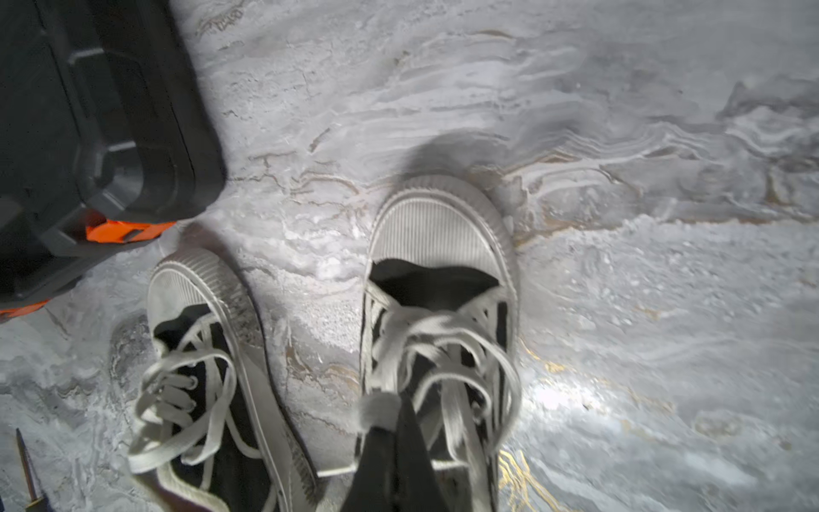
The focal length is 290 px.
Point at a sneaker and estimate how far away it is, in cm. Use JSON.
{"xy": [439, 331], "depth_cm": 14.1}
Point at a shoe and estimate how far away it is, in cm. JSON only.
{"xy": [237, 468], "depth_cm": 20.4}
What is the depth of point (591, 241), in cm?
17.7
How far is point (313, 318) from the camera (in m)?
0.239
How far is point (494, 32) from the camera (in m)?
0.180
